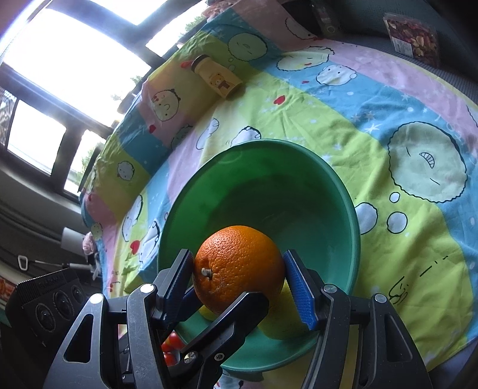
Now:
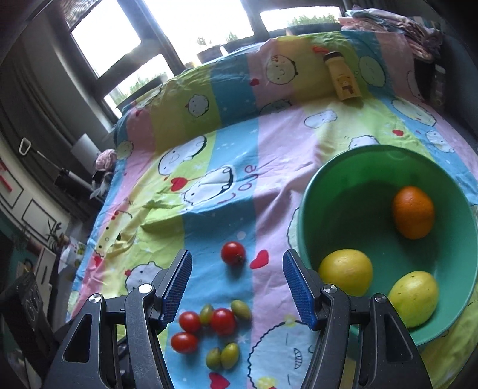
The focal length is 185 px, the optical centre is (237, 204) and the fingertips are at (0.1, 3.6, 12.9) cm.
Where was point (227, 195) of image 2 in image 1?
[156, 247]
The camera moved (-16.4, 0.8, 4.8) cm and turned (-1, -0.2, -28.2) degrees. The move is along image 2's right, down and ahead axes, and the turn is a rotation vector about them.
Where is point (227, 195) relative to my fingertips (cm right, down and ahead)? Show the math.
In image 1: (156, 247)
Lens distortion: too large to triangulate
Estimated depth ≈ 28.7 cm
Right of the camera = (x - centre x) · depth / focal length = (227 - 237) · 28.7 / 185 = -1.6 cm
Down from the camera = (y - centre y) · depth / focal length = (195 - 204) · 28.7 / 185 = -1.4 cm
Offset = (right, down, depth) - fingertips = (-1.6, -1.4, 28.7) - (0.1, 3.6, 12.9) = (-1.7, -5.0, 15.8) cm
Between the fingers? no
